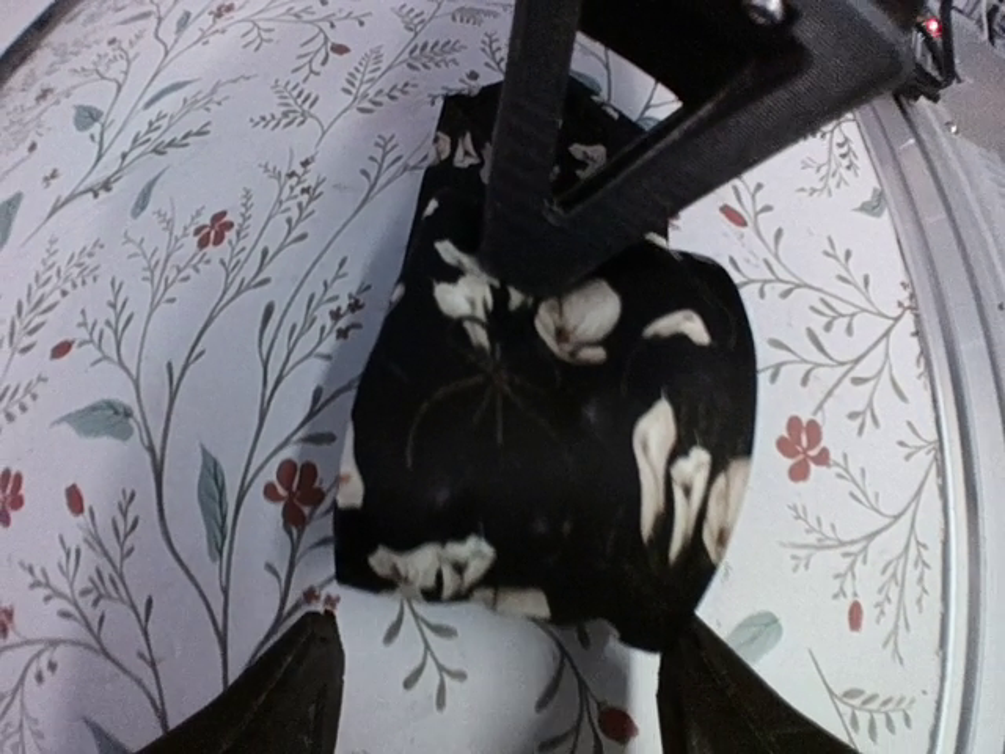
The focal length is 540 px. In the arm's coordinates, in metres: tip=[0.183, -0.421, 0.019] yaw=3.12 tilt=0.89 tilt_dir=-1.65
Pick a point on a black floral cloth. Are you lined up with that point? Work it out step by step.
Black floral cloth: at (545, 462)
Spot straight below the gripper: (495, 636)
Gap right in the image ≈ 0.004 m
Gap up in the image ≈ 0.026 m
Image right, in the arm's axes = (cos(yaw), sin(yaw)) = (cos(3.12), sin(3.12)) = (-1.000, 0.022)
Image up, in the arm's axes = (-sin(yaw), cos(yaw)) = (-0.022, -1.000)
Move = gap right · image right + gap up · image up = 0.004 · (-1.000, 0.022) + 0.026 · (-0.022, -1.000) = (-0.005, -0.026) m
Goal = tip + move = (0.183, -0.421) + (-0.005, -0.026) = (0.178, -0.447) m
Length of the move = √((-0.005)² + (-0.026)²) = 0.026 m
Lined up (within 0.02 m)? 0.026 ≥ 0.02, so no
